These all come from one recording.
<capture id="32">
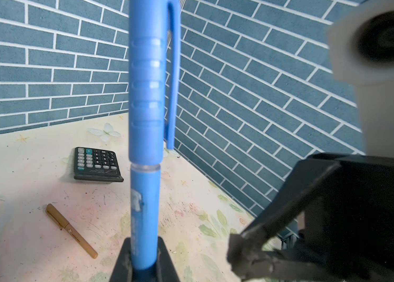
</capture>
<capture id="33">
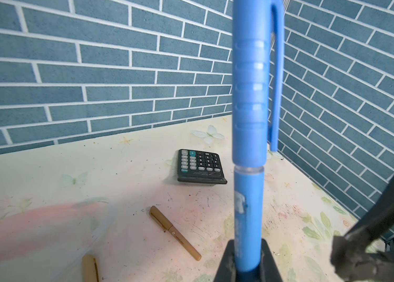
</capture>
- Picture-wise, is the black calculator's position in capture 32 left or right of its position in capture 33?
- Left.
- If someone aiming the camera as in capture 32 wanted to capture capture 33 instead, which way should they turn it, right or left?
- Left.
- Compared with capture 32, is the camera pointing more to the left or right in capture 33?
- Left.
